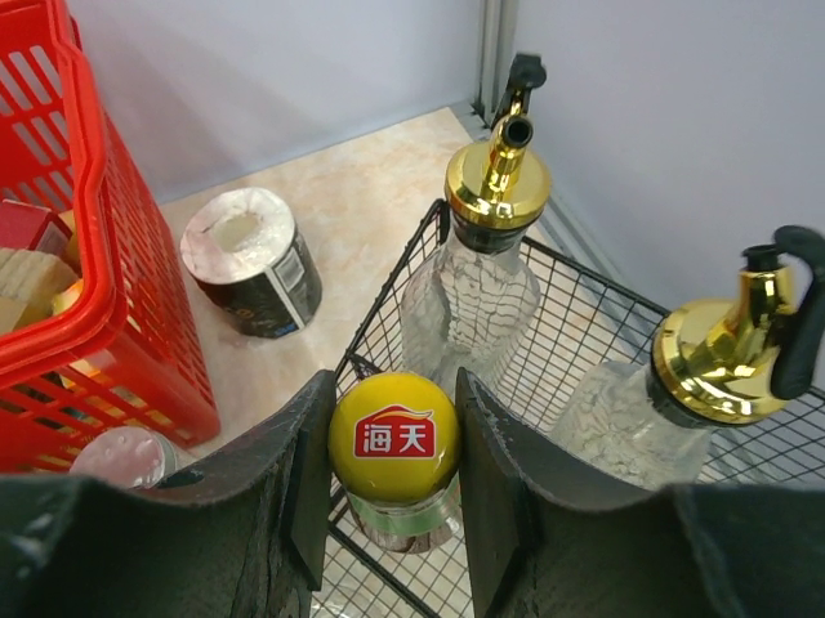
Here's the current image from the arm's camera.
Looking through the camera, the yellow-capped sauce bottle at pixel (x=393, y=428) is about twelve centimetres away.
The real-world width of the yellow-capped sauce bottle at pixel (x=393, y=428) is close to three centimetres.
